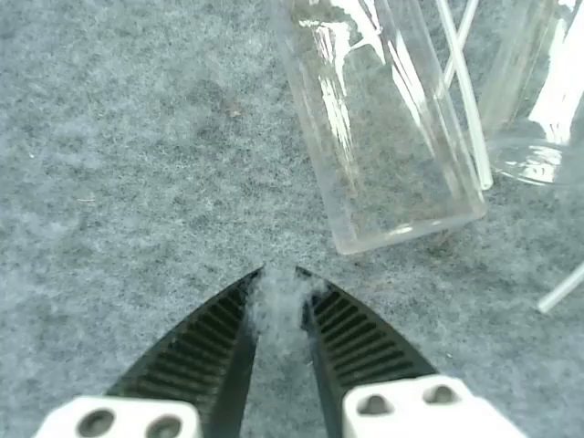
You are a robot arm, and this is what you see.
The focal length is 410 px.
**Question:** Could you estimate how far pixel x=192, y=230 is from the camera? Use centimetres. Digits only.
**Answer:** 14.1

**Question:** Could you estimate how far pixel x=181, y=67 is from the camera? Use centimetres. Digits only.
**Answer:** 14.7

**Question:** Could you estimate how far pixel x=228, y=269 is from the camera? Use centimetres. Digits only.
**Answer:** 13.9

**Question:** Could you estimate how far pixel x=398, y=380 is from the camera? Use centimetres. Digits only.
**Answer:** 8.3

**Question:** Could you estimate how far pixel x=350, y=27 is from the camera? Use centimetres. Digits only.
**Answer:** 14.5

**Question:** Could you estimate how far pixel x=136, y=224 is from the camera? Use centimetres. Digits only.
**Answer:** 14.2

